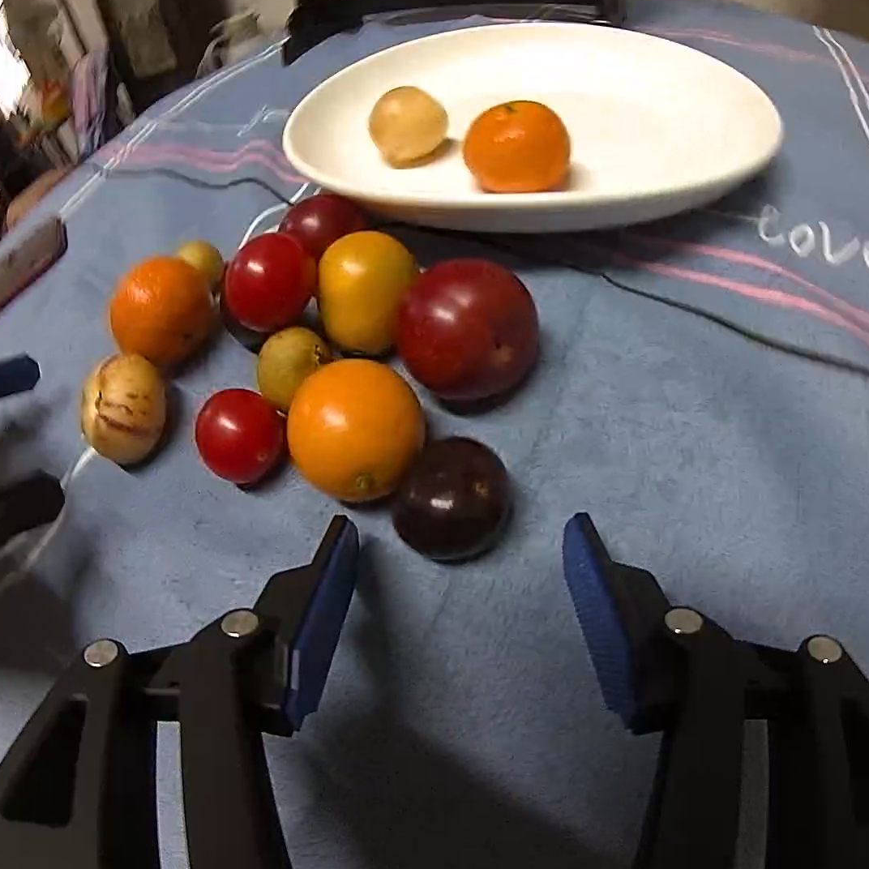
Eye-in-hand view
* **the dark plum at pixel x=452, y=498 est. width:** 1.0 inches
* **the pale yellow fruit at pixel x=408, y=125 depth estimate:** 8.0 inches
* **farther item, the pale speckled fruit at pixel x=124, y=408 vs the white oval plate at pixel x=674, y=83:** The white oval plate
